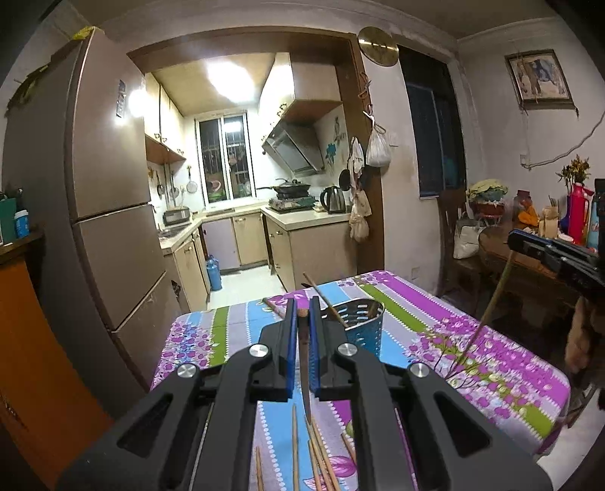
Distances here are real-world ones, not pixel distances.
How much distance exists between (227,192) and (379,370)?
3528mm

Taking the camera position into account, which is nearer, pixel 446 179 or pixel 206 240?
pixel 446 179

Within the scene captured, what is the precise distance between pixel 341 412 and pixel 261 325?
339 millimetres

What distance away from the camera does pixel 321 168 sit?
2.151 metres

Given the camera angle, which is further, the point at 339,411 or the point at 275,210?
the point at 275,210

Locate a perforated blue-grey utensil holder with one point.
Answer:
(364, 321)

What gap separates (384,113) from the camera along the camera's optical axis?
1.267 meters

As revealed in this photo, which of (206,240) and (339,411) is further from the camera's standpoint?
(206,240)

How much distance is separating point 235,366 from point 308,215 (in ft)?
5.823

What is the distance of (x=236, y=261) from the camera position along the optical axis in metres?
2.995

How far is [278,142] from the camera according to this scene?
7.979 feet

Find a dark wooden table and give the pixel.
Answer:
[529, 264]

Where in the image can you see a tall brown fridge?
(106,189)

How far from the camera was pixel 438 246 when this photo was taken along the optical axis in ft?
5.555

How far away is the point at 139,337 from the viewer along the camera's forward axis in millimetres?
623

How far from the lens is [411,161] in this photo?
4.638 ft

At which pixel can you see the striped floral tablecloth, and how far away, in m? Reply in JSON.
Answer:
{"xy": [416, 310], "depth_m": 0.558}

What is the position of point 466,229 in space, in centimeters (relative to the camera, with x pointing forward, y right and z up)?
(148.4, 127.5, 16.6)

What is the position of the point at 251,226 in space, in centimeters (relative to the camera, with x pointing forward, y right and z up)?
(290.8, -66.1, 29.9)

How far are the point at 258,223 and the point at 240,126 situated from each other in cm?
156.8

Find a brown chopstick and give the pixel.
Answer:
(305,378)

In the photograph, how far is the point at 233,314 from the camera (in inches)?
26.27
